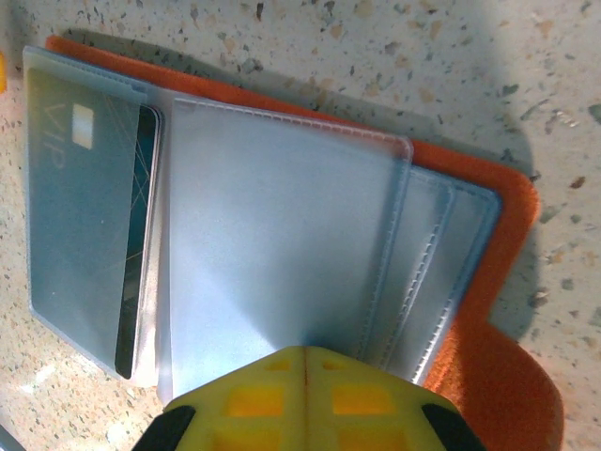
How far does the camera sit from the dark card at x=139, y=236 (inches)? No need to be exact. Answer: Looks like 4 in.
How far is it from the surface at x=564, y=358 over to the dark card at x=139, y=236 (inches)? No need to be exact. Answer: Roughly 4 in in a straight line.
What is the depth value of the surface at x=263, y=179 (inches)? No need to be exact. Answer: About 3 in from the camera.
